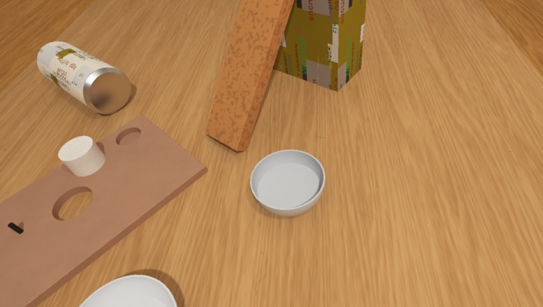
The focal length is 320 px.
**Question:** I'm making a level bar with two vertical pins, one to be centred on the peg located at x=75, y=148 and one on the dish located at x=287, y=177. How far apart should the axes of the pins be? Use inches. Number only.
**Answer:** 8

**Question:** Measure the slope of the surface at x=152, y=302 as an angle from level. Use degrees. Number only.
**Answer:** 0

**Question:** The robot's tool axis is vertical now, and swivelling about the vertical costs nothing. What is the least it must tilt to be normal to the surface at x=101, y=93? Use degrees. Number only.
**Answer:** 90

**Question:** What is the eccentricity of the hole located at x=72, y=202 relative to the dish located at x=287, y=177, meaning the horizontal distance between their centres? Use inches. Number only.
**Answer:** 7

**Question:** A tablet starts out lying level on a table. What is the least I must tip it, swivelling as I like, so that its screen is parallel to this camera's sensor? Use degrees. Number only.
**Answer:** 43

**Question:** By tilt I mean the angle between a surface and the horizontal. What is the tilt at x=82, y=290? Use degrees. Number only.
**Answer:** 0

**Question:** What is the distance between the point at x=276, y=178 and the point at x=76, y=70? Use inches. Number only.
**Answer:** 10

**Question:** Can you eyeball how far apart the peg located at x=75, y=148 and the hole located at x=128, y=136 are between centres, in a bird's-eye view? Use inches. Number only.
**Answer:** 2

